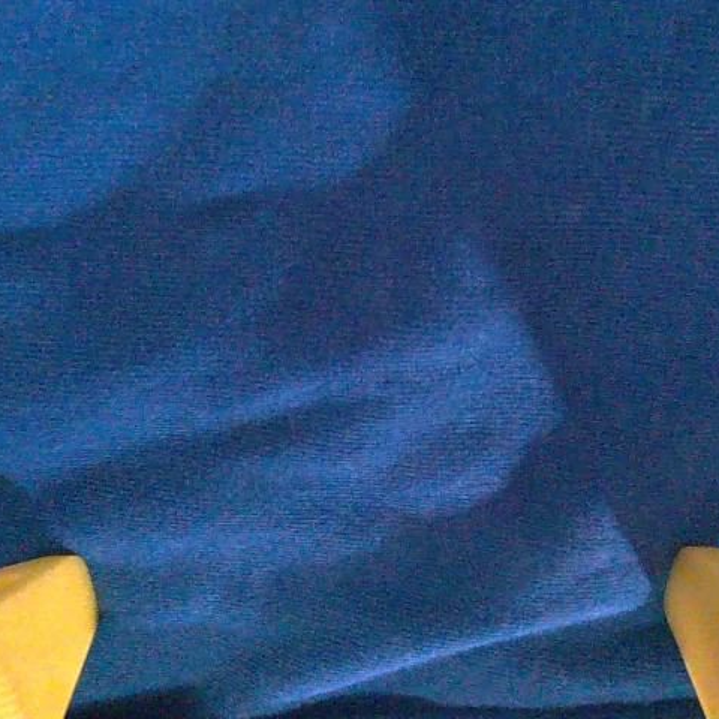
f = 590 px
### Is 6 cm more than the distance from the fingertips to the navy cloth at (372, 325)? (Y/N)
Y.

